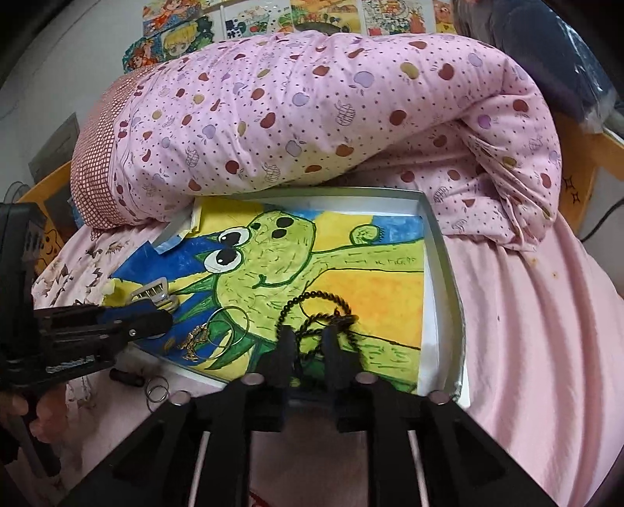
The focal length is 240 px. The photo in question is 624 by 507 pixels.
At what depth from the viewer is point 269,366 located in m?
0.09

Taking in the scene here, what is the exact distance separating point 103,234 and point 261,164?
43.4cm

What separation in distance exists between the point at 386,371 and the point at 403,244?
0.15m

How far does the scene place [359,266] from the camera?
24.1 cm

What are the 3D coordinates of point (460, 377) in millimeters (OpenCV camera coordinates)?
(96, 67, 119)

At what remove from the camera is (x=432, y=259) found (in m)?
0.22

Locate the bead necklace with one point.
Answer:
[316,312]

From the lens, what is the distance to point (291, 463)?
0.12 m

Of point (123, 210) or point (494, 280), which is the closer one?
point (494, 280)

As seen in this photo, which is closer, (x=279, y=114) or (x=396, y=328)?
(x=396, y=328)

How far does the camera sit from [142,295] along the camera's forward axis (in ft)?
0.74

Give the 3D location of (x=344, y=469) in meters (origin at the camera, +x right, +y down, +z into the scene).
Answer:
(0.024, 0.130, 0.117)

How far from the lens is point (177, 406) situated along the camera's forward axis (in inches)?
2.37

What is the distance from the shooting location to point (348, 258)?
252mm

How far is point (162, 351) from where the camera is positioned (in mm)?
194

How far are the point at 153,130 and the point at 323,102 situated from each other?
0.26 m

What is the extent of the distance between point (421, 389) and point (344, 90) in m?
0.27
